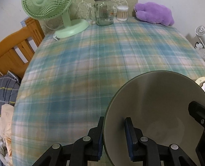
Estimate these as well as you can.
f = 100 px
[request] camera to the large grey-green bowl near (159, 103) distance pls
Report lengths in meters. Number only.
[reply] 0.120
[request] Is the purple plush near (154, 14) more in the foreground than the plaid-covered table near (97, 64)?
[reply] nope
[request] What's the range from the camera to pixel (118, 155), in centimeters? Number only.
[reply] 7.8
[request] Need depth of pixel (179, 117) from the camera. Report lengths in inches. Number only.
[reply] 4.2
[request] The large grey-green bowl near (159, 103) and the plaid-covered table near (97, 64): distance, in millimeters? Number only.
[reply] 187
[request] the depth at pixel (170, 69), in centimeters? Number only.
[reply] 23.5
